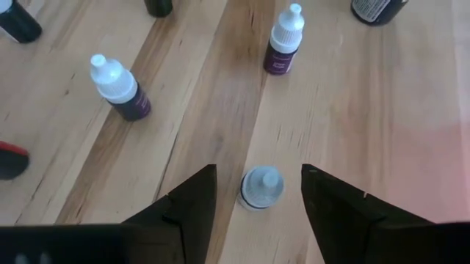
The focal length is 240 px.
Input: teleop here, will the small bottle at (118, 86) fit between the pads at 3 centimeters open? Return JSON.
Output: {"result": true}
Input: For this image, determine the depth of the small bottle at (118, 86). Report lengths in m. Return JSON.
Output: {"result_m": 0.111}
